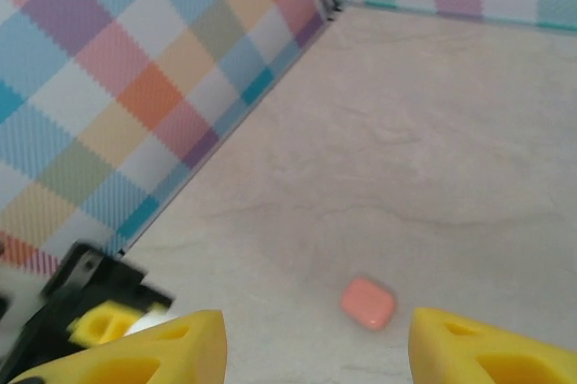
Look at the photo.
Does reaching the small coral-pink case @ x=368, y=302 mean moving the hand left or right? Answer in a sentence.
Aligning the TCP with the small coral-pink case @ x=368, y=302 requires a shift to the right.
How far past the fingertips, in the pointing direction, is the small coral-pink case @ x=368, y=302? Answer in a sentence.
The gripper's remaining advance to be level with the small coral-pink case @ x=368, y=302 is 28.6 centimetres.
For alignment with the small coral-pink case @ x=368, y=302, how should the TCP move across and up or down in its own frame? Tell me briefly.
You'd move 6.2 centimetres right and 26.2 centimetres down.
